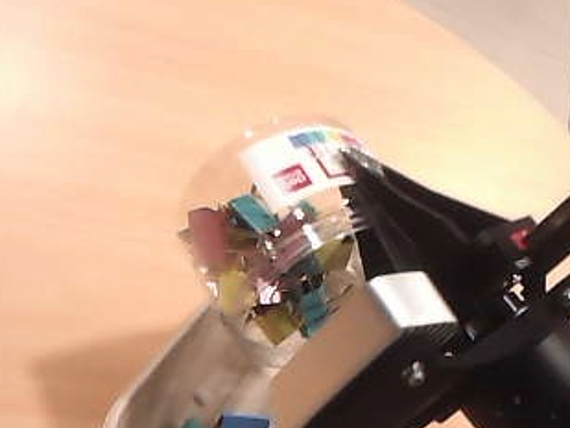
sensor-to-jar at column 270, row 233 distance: 0.340 meters
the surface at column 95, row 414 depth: 0.432 meters
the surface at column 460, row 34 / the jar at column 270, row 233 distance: 2.136 meters
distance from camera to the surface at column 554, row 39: 2.480 meters
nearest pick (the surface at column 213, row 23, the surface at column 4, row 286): The surface at column 4, row 286
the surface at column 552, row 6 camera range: 2.627 meters
